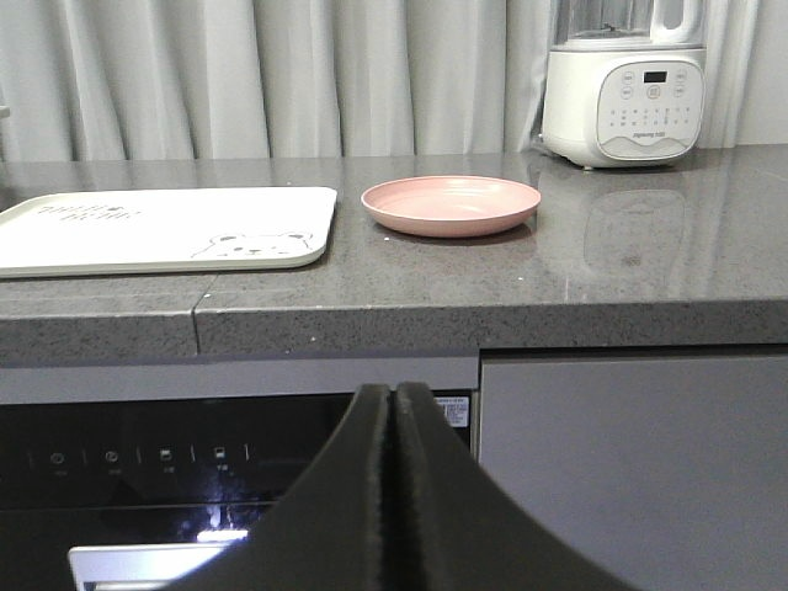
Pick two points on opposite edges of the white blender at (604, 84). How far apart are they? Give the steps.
Physical span ≈ 21.8 cm
Edge pixels: (547, 84), (703, 84)
Span in pixels = 703 - 547 = 156 px
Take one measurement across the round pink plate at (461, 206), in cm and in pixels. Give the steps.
Physical span ≈ 18.3 cm
Edge pixels: (365, 206), (536, 206)
Span in pixels = 536 - 365 = 171 px
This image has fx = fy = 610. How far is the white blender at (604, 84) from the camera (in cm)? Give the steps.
Distance from the camera = focal length * physical span / span in pixels = 610 * 21.8 / 156 = 85.2 cm
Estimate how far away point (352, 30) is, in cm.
101.7
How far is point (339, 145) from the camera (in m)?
1.10
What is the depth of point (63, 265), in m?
0.56
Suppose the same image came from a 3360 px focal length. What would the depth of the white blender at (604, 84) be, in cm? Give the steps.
Distance from the camera = focal length * physical span / span in pixels = 3360 * 21.8 / 156 = 469.5 cm
